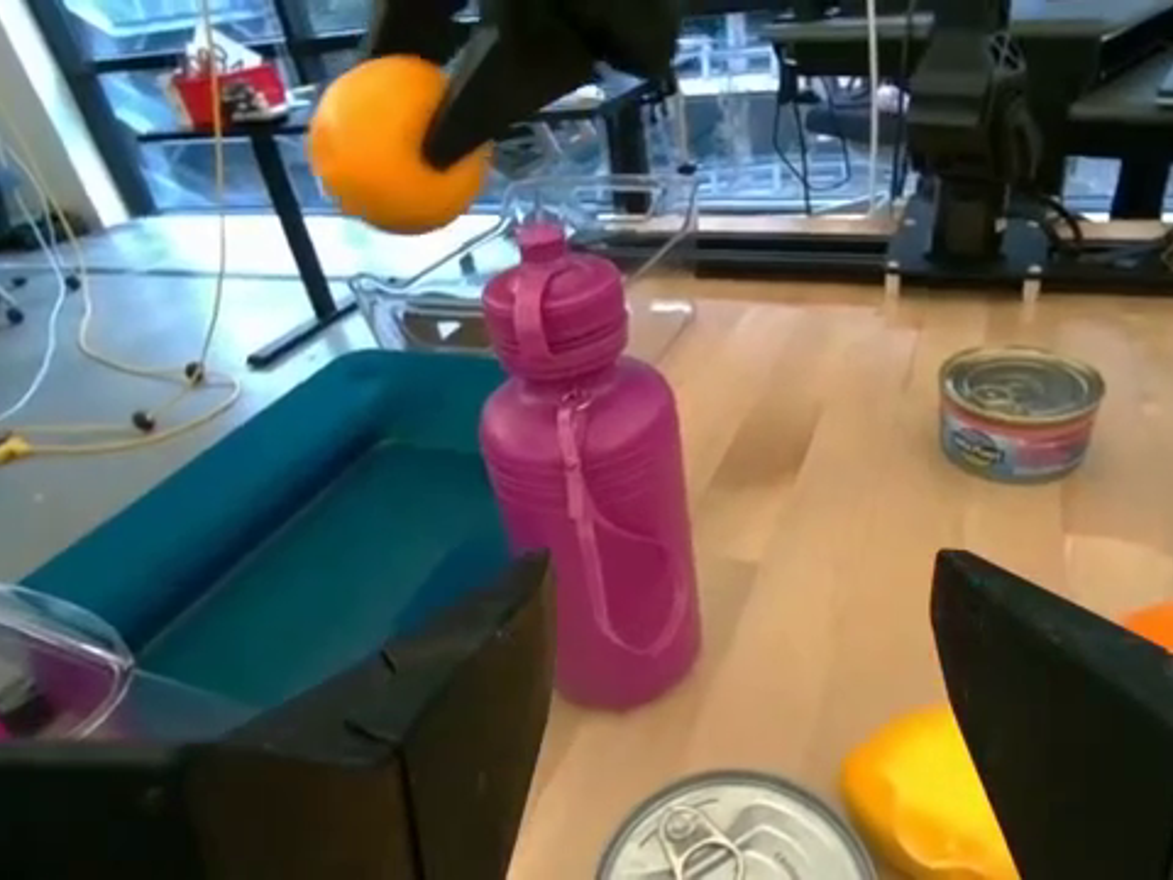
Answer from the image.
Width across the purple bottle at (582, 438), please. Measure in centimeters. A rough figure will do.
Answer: approximately 7 cm
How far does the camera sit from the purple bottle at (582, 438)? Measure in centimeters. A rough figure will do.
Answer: approximately 26 cm
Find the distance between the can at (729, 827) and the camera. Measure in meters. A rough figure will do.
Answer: approximately 0.26 m
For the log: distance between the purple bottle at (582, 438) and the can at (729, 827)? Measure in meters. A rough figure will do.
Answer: approximately 0.14 m
